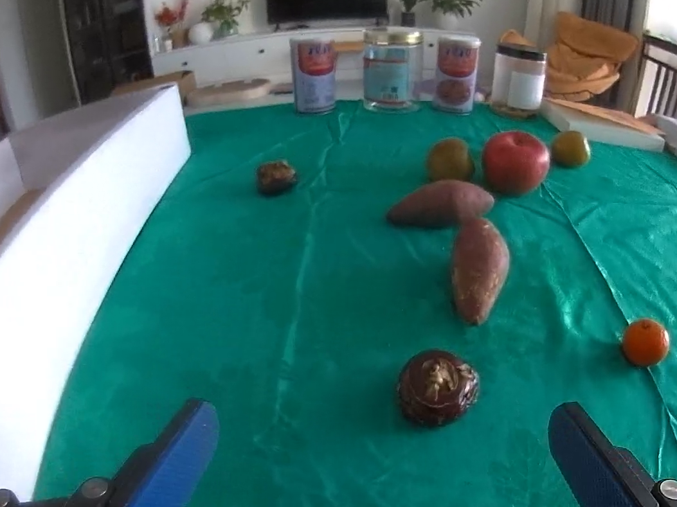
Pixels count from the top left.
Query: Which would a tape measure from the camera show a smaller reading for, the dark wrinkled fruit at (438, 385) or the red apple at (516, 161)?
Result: The dark wrinkled fruit
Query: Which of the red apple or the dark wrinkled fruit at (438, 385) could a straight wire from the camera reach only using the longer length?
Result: The red apple
